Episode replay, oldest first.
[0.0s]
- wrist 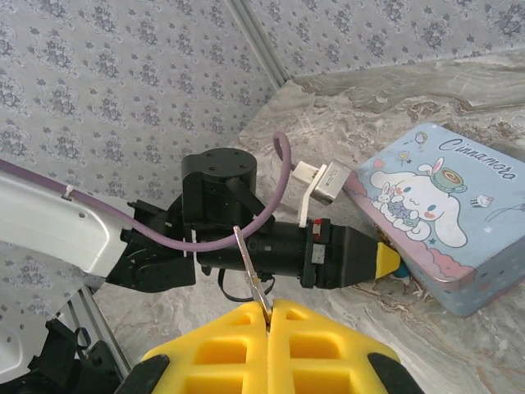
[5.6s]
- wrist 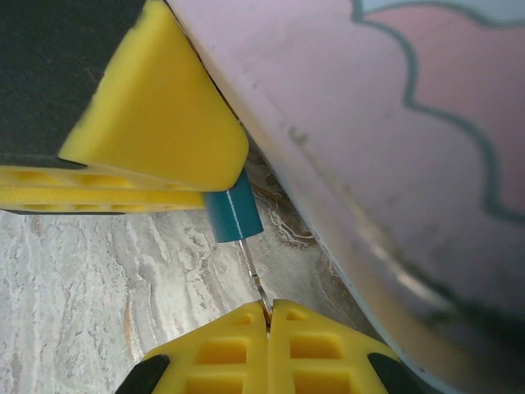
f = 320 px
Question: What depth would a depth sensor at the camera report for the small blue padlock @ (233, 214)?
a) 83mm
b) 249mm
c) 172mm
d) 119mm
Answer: a)

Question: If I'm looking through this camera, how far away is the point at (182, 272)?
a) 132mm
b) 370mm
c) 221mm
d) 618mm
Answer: a)

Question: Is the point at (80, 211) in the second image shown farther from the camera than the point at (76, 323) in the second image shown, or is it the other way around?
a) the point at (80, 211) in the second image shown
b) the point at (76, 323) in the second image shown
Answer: b)

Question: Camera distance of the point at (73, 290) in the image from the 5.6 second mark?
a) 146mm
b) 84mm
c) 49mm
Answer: a)

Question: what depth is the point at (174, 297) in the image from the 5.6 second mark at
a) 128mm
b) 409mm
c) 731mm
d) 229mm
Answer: a)

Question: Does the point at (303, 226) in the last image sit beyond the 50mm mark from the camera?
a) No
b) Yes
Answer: b)

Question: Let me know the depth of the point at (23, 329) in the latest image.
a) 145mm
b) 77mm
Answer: a)

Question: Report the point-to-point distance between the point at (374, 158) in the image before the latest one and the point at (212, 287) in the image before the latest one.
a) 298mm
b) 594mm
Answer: a)

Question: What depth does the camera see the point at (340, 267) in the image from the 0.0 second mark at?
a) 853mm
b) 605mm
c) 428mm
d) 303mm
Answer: d)

